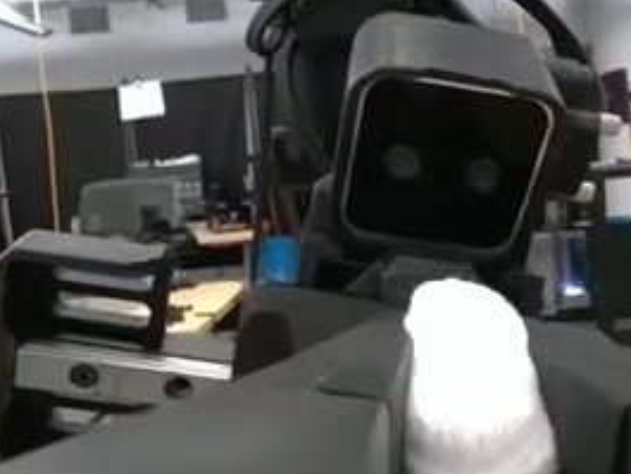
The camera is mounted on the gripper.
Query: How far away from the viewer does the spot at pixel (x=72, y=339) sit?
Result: About 178 mm.
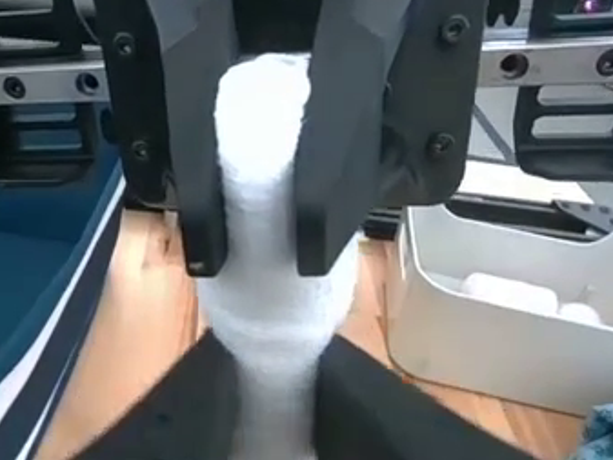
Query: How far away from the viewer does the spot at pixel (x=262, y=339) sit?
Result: About 86 mm.
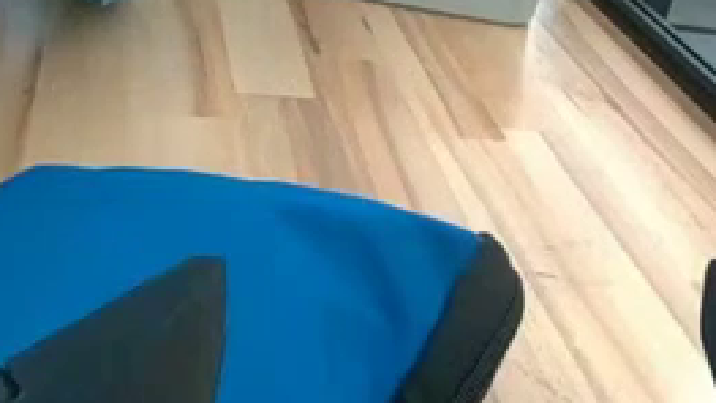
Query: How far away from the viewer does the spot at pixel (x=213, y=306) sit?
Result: About 98 mm.
